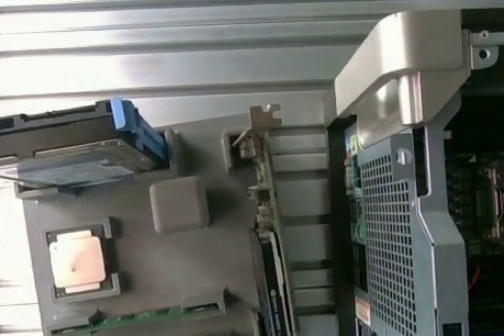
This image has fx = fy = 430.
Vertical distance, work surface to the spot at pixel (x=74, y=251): 2.1 cm.
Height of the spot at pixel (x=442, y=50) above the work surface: 16.9 cm.
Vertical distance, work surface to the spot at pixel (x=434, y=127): 15.3 cm.
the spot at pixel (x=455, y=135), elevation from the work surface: 2.1 cm.
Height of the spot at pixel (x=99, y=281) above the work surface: 1.9 cm.
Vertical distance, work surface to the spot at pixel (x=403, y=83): 16.0 cm.
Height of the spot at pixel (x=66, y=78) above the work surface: 0.0 cm.
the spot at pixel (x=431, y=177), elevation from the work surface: 15.3 cm.
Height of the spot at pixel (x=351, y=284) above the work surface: 1.7 cm.
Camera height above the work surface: 38.1 cm.
